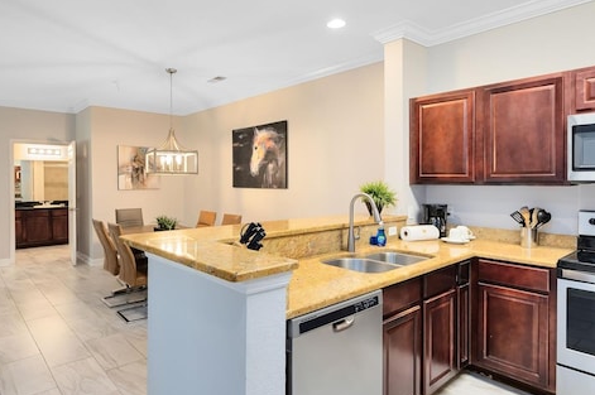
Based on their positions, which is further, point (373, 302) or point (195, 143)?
point (195, 143)

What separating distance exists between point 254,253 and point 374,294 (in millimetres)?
659

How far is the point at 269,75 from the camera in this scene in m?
4.81

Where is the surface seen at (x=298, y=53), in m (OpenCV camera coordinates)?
(0.00, -1.54, 4.04)

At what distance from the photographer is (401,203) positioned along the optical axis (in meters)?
3.57

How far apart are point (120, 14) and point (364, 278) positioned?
2.77 m

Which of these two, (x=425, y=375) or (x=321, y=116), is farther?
(x=321, y=116)

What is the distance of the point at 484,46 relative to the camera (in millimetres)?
3395

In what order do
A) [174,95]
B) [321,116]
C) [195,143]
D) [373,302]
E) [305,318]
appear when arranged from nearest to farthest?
[305,318]
[373,302]
[321,116]
[174,95]
[195,143]

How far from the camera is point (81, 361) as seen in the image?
3046 millimetres

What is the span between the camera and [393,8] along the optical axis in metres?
3.05

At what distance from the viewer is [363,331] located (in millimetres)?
1855

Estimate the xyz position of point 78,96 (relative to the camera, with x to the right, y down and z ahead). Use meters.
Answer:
(-3.50, -1.61, 5.80)

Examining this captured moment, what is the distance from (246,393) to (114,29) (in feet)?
10.6

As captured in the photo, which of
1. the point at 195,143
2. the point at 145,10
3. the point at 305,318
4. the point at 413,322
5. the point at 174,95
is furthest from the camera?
the point at 195,143

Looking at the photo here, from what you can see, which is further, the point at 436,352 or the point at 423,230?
the point at 423,230

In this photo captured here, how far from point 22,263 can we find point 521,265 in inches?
294

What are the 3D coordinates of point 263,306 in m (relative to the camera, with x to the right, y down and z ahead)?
(-0.13, 0.40, 1.41)

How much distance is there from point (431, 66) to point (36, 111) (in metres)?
6.58

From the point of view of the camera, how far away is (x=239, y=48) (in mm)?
3863

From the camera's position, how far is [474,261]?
287 centimetres

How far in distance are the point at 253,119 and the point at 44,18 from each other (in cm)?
309

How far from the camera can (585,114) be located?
2622 millimetres
